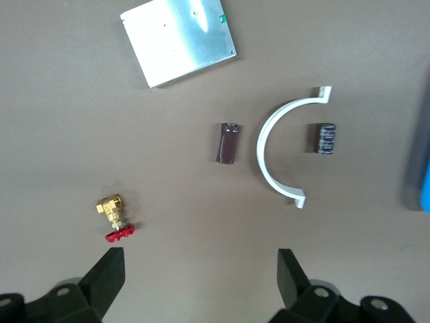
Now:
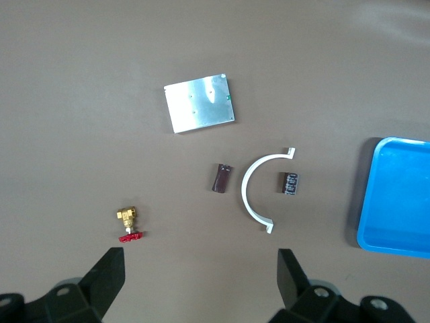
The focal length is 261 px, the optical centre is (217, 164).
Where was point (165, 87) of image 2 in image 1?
[122, 16]
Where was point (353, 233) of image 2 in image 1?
[414, 194]
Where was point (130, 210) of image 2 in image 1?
[112, 201]
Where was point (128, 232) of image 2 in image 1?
[116, 228]
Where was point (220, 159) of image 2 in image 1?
[222, 117]
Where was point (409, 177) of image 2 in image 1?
out of view
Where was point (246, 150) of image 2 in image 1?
[259, 98]
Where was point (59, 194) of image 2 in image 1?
[18, 191]
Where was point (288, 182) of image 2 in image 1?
[323, 138]
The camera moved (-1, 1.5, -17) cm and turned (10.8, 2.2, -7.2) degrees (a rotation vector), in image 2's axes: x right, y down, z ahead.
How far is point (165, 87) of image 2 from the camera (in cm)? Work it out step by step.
Same point in image 1: (122, 16)
Lens distortion: small
With the camera's turn undone = (122, 16) rotated by (-10.8, -2.2, 7.2) degrees = (134, 64)
Disparity in x = 134 - 165 = -31 px
Pixels from centre = 134 - 217 = -83 px
Depth = (focal length * move right - pixels from centre * move ahead) / disparity = (261 * (-1) - (-83) * (-17)) / (-31) = (-261 - 1411) / (-31) = -1672 / (-31) = 53.9 cm
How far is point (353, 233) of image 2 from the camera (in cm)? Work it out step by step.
Same point in image 1: (414, 194)
Lens distortion: small
With the camera's turn undone = (414, 194) rotated by (-10.8, -2.2, 7.2) degrees = (399, 269)
Disparity in x = 399 - 353 = 46 px
Pixels from centre = 399 - 217 = 182 px
Depth = (focal length * move right - pixels from centre * move ahead) / disparity = (261 * (-1) - 182 * (-17)) / 46 = (-261 - (-3094)) / 46 = 2833 / 46 = 61.6 cm
